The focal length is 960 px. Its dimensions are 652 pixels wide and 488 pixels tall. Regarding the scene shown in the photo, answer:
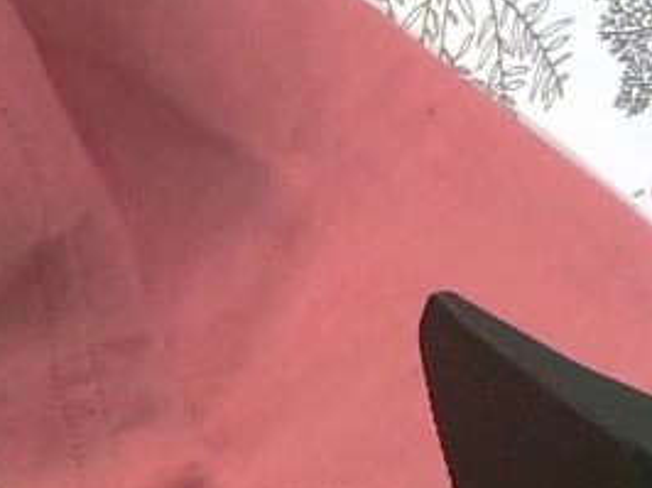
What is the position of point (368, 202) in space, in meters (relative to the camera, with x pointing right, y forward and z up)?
(0.008, 0.188, 0.008)

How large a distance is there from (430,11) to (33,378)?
0.320 feet

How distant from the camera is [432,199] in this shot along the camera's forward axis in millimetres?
197

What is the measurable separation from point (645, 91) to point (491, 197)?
0.151 feet

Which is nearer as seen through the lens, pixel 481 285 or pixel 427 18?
pixel 427 18

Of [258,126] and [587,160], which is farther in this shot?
[587,160]

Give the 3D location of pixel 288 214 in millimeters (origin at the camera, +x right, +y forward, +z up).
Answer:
(-7, 177, 5)

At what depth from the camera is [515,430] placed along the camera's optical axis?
0.115 metres

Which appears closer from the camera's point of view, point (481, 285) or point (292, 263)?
point (292, 263)

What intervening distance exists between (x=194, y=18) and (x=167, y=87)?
1.2 cm

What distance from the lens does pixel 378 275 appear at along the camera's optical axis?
19.8 cm

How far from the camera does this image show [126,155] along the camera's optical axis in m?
0.155

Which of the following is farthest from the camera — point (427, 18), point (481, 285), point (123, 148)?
point (481, 285)

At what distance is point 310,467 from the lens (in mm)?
207

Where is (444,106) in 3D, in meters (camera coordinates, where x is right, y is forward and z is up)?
(0.022, 0.189, 0.026)

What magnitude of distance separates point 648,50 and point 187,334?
0.118m

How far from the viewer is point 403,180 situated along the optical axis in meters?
0.190

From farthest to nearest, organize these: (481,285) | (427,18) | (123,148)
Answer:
(481,285) > (427,18) > (123,148)

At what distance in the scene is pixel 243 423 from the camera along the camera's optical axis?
19.2 cm

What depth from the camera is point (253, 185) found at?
0.170 m

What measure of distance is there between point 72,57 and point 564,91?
110mm

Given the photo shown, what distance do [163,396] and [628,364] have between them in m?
0.133

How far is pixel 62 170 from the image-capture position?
5.68 inches
